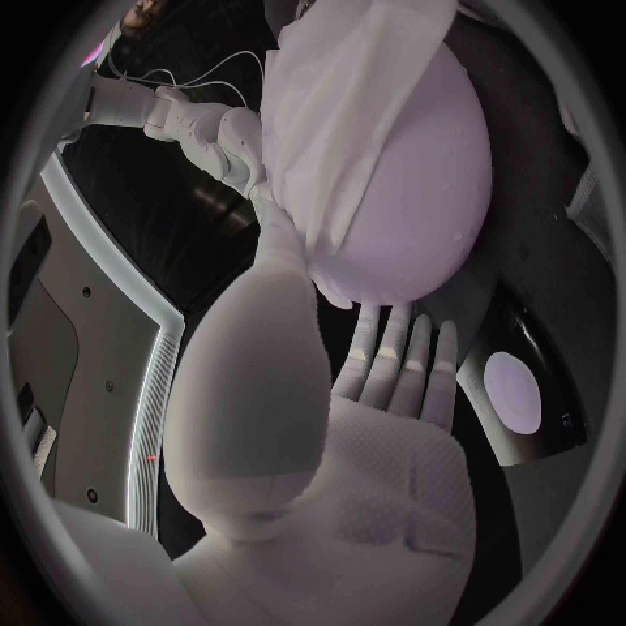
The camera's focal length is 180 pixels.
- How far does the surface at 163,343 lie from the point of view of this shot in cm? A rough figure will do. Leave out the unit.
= 104
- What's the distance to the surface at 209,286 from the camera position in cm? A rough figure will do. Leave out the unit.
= 122
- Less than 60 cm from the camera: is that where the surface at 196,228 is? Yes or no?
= No.
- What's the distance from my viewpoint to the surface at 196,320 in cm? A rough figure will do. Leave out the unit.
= 120
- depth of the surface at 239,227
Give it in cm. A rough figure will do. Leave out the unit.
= 104
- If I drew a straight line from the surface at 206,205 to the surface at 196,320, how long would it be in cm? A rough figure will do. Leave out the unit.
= 70
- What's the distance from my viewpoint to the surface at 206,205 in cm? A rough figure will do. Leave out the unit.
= 89
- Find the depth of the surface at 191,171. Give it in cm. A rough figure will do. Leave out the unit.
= 75
